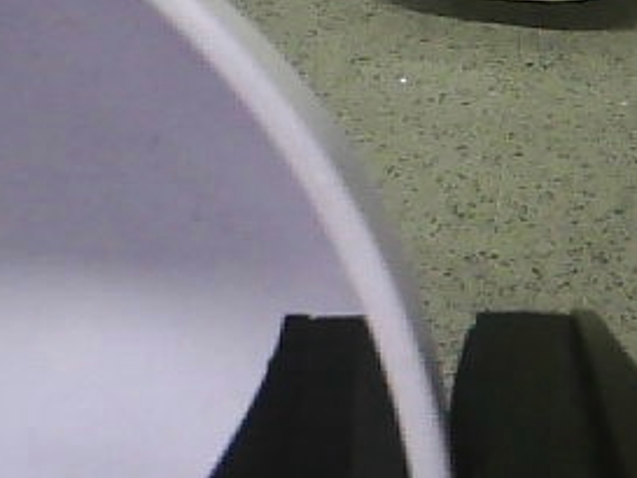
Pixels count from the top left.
What is the depth value of pixel <369, 364>?
[A] 33.7 centimetres
[B] 10.3 centimetres
[C] 60.9 centimetres
[D] 18.6 centimetres

[B]

Tell me how far it is between pixel <122, 416> and pixel <183, 250>.
[A] 8.5 centimetres
[B] 15.6 centimetres
[C] 4.6 centimetres
[D] 2.5 centimetres

[D]

Could you estimate how far pixel <122, 416> is from the camera?
[A] 78.0 centimetres
[B] 45.4 centimetres
[C] 26.4 centimetres
[D] 15.3 centimetres

[D]

